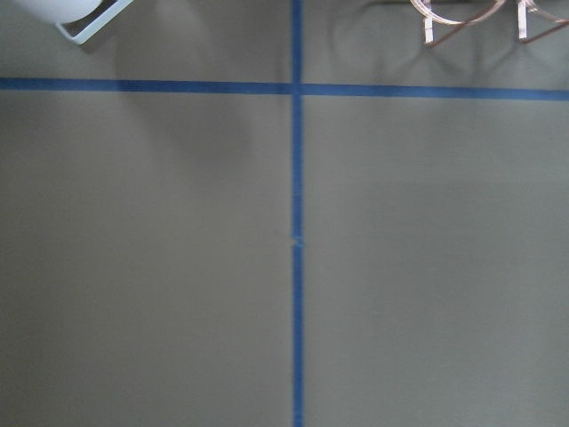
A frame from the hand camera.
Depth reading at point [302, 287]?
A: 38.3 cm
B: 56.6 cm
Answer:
A
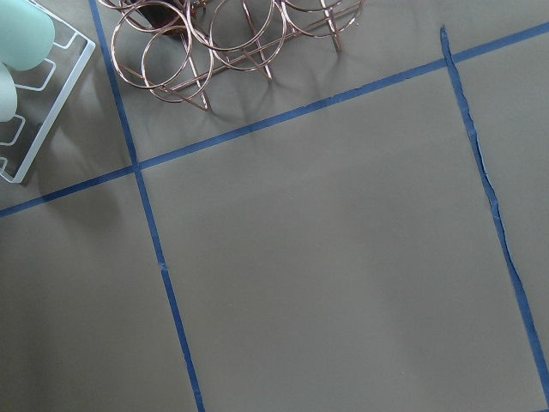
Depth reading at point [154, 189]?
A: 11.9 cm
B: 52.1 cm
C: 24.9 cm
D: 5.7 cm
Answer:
B
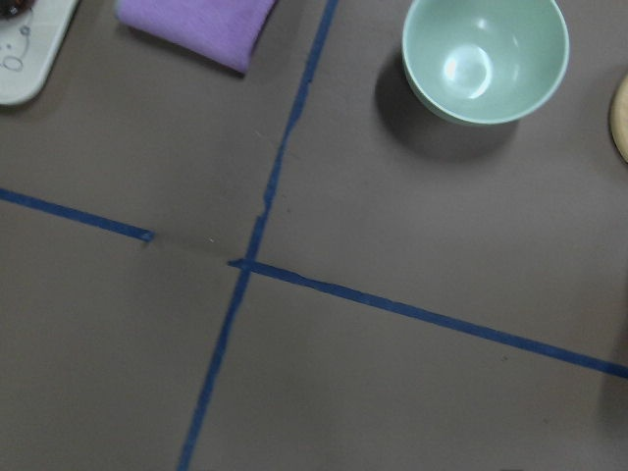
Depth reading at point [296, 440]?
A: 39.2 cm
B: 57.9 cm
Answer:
A
